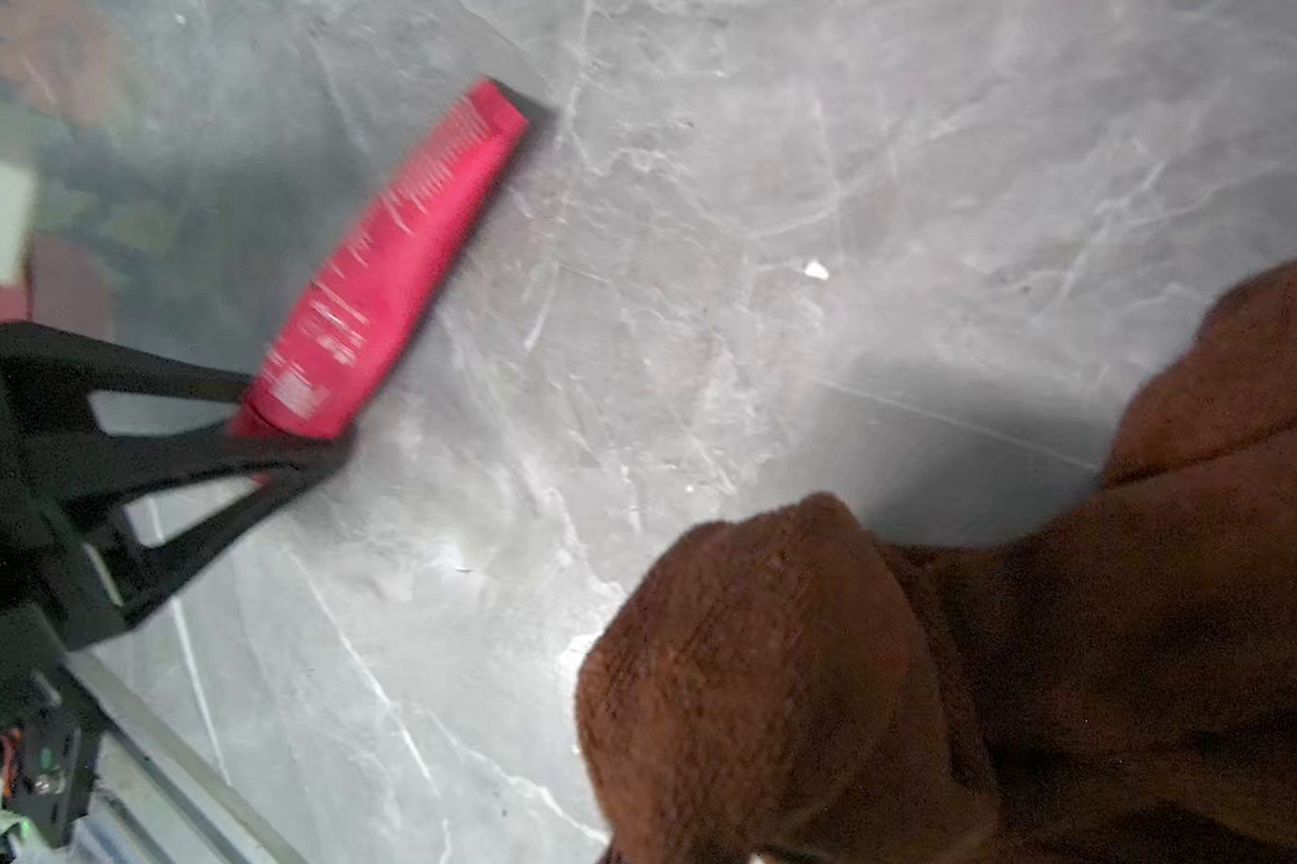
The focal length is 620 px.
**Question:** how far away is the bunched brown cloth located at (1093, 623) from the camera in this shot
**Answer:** Close to 106 millimeters.

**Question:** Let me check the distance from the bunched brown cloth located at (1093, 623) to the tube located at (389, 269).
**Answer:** That's roughly 202 millimeters.

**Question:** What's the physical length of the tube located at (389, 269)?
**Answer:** Roughly 130 millimeters.

